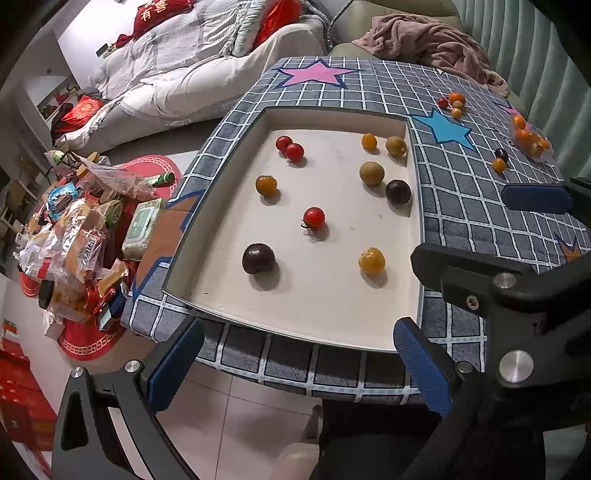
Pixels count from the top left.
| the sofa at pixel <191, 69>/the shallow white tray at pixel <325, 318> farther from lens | the sofa |
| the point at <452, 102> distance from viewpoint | 316 mm |
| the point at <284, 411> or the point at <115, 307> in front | the point at <115, 307> |
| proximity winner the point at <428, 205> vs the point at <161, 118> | the point at <428, 205> |
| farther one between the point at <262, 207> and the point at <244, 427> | the point at <244, 427> |
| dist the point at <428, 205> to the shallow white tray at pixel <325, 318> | 163 mm |
